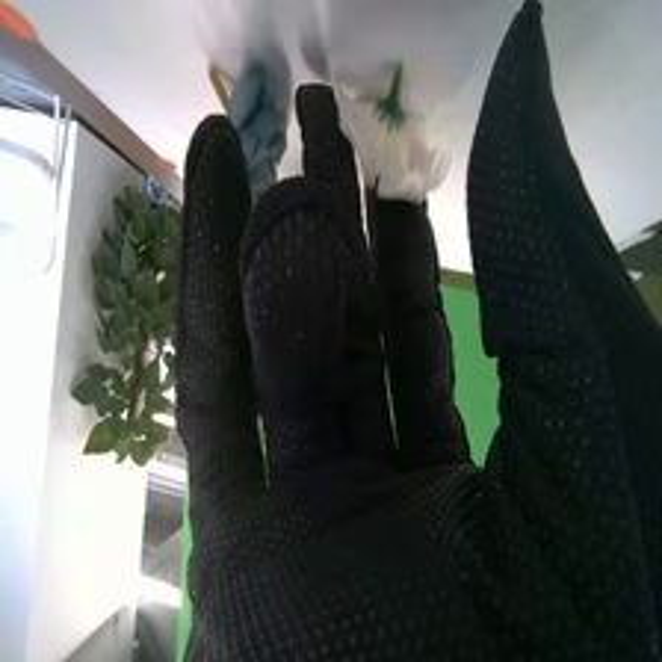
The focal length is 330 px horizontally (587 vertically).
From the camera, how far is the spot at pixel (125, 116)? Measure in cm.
It's roughly 18.1 cm from the lens.

